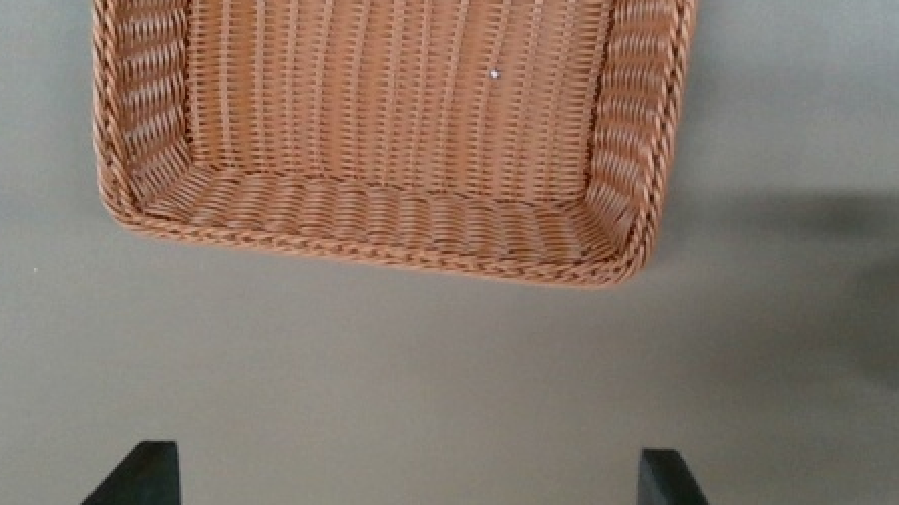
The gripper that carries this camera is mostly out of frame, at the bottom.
fingers to the brown basket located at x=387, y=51 forward along the tool axis ... 36 centimeters.
the brown basket offset left or right of the fingertips ... 4 centimeters left.
